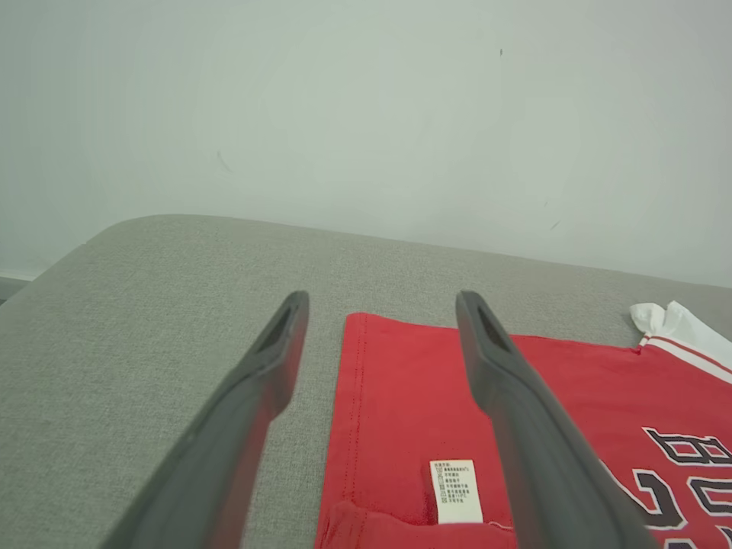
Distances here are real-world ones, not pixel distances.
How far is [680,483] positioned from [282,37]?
24.52 inches

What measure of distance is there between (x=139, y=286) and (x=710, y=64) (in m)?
0.793

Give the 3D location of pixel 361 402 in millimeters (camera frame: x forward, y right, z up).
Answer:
(248, -3, -84)

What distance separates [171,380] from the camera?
0.251m

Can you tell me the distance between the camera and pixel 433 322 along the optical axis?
1.069 ft

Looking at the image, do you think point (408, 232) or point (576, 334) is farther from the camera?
point (408, 232)

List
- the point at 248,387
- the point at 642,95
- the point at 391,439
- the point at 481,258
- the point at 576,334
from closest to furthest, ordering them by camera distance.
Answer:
the point at 248,387, the point at 391,439, the point at 576,334, the point at 481,258, the point at 642,95

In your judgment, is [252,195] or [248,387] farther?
[252,195]

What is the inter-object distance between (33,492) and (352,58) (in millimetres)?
546

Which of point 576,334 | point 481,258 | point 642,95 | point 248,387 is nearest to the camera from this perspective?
point 248,387

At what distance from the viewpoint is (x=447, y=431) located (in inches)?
9.42

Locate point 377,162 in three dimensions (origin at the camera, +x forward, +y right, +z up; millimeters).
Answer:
(586, 17, 179)

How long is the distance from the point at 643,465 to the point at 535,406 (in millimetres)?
248

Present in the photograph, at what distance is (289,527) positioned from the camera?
19.2 centimetres

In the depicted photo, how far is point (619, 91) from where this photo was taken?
52.3 centimetres

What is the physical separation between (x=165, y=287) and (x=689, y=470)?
42.3cm

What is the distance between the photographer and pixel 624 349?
321 millimetres

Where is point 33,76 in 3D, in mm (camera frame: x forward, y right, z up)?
(533, -493, 294)

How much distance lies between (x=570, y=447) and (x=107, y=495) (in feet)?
0.757

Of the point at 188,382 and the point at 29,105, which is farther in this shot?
the point at 29,105

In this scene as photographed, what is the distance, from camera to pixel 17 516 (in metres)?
0.181

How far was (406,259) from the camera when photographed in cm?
42.4

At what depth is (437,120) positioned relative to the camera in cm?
55.1
